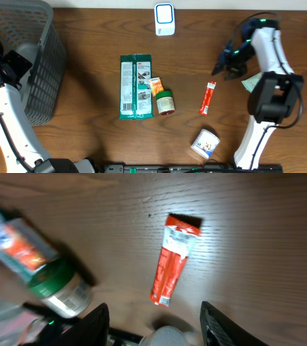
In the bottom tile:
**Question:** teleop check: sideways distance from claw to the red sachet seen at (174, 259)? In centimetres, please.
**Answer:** That's 2.4 centimetres to the right.

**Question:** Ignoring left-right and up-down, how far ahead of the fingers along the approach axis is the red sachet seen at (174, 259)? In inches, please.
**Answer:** Roughly 3.2 inches.

